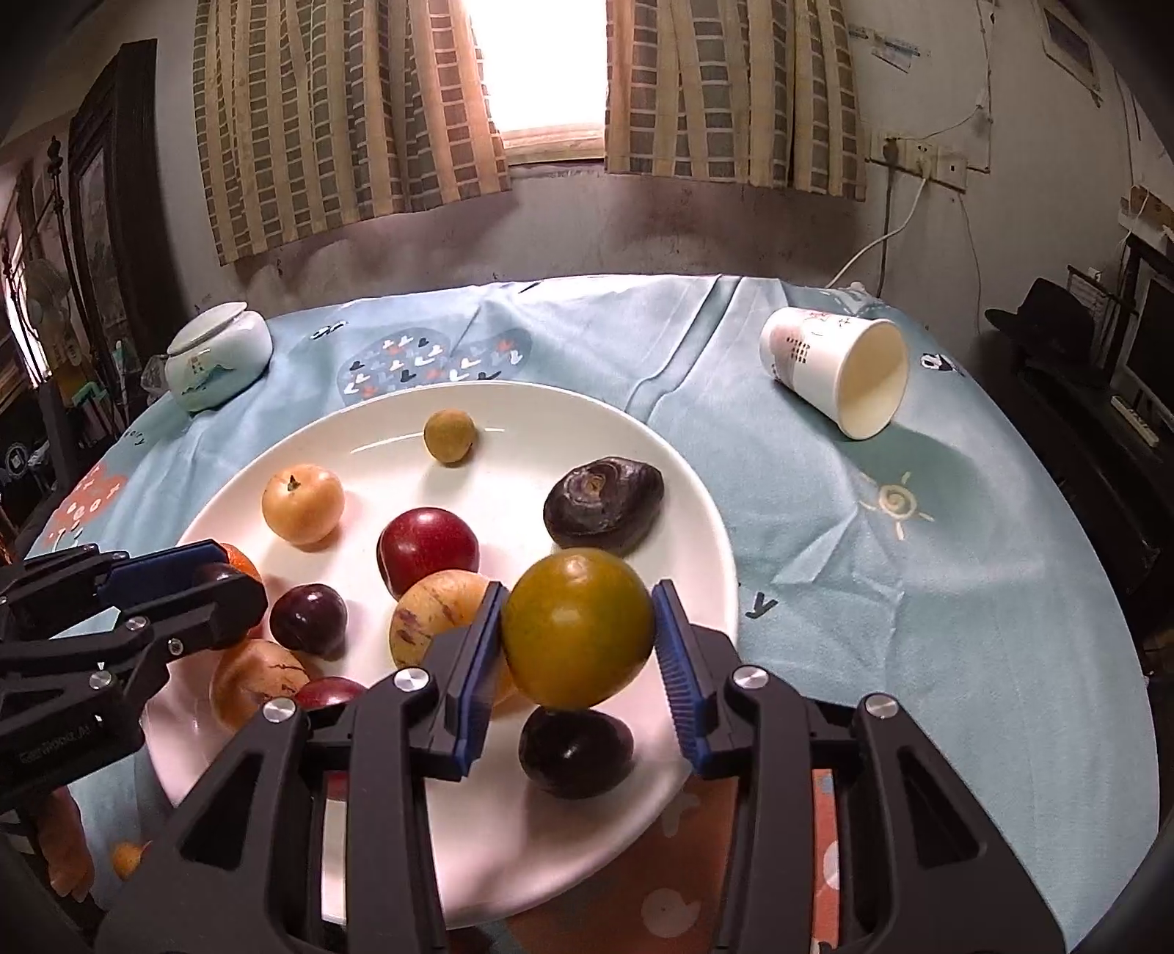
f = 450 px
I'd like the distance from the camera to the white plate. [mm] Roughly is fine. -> 94 mm
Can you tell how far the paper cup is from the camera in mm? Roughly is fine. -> 200 mm
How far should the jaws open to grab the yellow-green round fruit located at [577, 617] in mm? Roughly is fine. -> 37 mm
